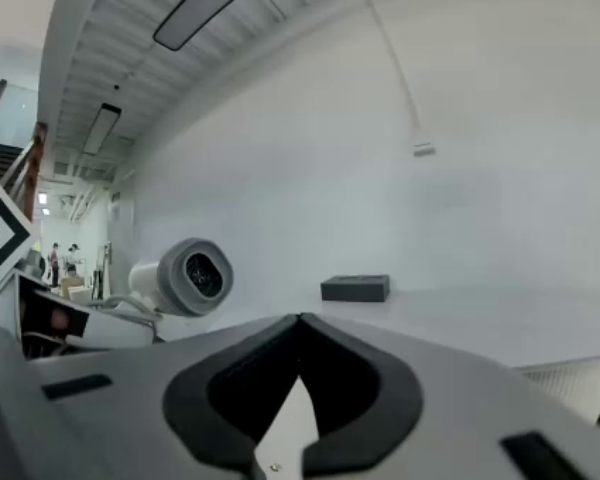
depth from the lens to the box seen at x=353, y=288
784 mm

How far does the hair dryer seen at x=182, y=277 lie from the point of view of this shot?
165 mm

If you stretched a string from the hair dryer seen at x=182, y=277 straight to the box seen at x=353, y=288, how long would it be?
701 mm

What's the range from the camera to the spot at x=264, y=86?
1131 mm

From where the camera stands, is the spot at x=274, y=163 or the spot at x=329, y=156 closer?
the spot at x=329, y=156

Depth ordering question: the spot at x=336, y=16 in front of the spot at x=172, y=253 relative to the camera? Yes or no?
no

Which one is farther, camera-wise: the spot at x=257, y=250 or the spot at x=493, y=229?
the spot at x=257, y=250

